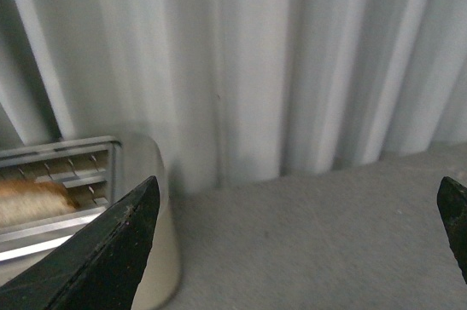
Toward which side of the frame must the bread be moved to get to the toaster? Say left or right.
Right
Would a 0.2 m forward shift leave the gripper's fingertips beyond the bread?
Yep
